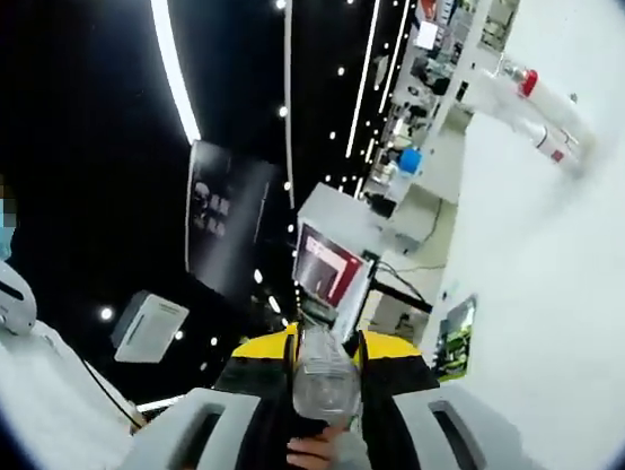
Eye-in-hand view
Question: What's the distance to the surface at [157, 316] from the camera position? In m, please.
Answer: 2.18

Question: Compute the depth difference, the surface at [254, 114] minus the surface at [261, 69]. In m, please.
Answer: 0.38

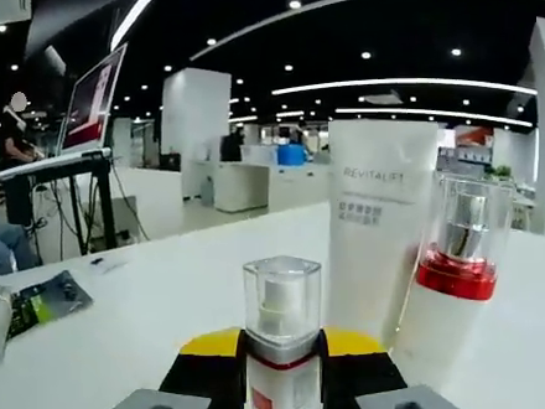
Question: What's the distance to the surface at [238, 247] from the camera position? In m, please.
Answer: 0.47

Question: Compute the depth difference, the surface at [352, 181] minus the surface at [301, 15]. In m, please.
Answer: -2.65

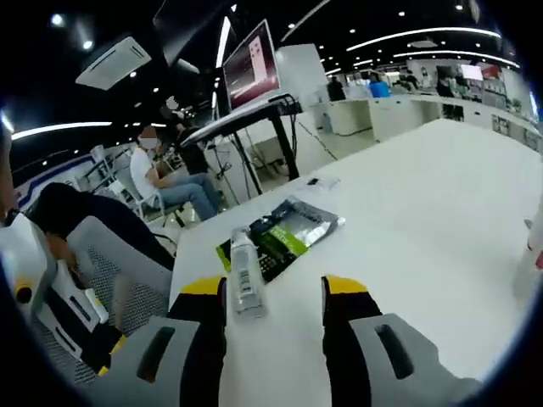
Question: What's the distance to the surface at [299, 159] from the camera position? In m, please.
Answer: 1.94

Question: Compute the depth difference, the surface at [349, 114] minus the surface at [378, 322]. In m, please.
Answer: 3.00

